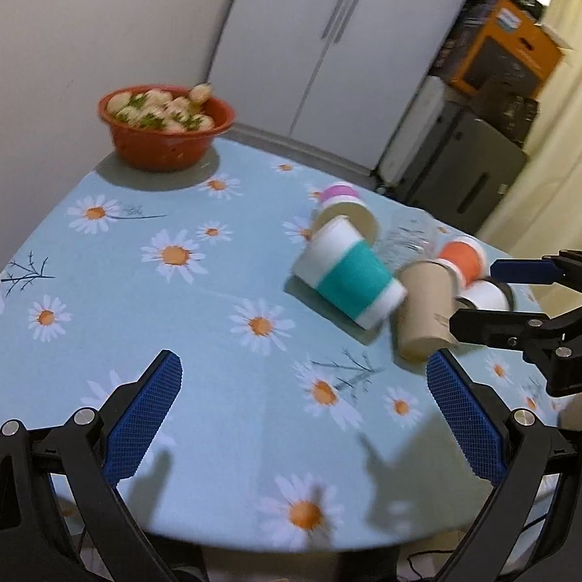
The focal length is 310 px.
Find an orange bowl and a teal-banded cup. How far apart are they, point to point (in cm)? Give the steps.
Orange bowl: pixel (159, 150), depth ≈ 30.4 cm
Teal-banded cup: pixel (339, 265), depth ≈ 26.3 cm
Gap across the image ≈ 23.5 cm
Depth gap = 30.4 - 26.3 = 4.1 cm
Total distance = √(gap across the image² + depth gap²) = √(23.5² + 4.1²) = 23.9 cm
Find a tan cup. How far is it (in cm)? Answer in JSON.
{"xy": [430, 283], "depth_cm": 28.7}
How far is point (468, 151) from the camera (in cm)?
103.4
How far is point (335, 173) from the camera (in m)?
1.534
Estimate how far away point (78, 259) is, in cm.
22.0
